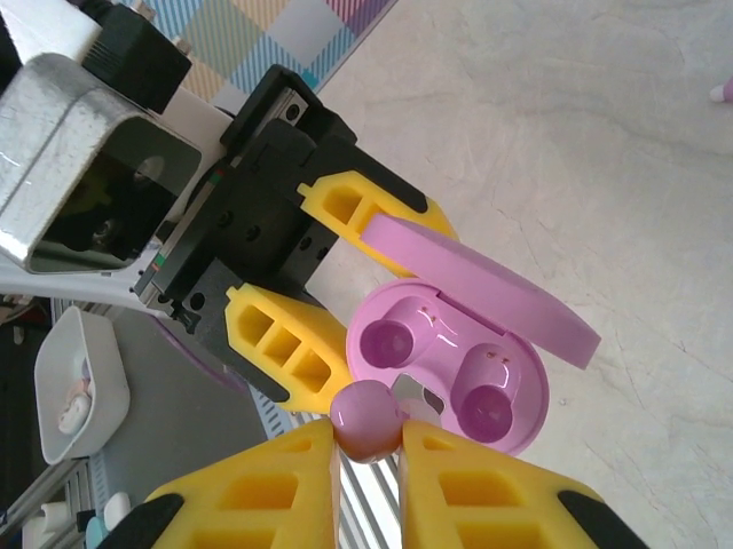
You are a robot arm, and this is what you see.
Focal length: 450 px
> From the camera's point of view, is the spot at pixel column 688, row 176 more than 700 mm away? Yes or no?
No.
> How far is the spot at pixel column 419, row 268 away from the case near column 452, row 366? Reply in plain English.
~40 mm
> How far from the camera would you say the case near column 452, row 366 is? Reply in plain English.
It's 121 mm away.
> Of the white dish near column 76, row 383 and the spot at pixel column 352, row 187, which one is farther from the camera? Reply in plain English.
The white dish near column 76, row 383 is farther.
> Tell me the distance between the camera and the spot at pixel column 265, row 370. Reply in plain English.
Roughly 139 mm.
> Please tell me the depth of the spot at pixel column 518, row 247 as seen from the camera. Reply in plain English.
Somewhere near 415 mm.
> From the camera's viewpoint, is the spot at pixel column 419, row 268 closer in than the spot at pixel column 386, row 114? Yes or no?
Yes.
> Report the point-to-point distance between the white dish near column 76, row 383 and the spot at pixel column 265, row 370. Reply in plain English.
About 820 mm, straight-line.
